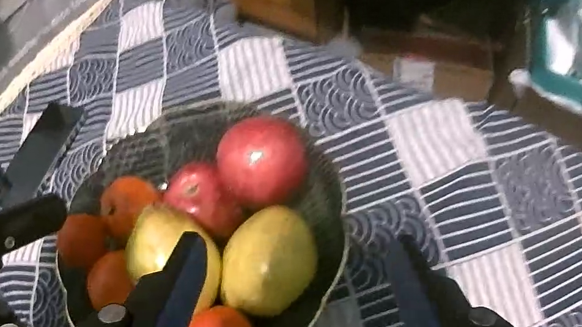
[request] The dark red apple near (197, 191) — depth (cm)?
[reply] Around 27.5 cm
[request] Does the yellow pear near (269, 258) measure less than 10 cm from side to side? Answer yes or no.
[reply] Yes
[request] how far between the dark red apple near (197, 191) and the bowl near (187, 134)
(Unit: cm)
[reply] Around 12.0 cm
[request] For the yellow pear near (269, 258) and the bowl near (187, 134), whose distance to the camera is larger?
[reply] The bowl
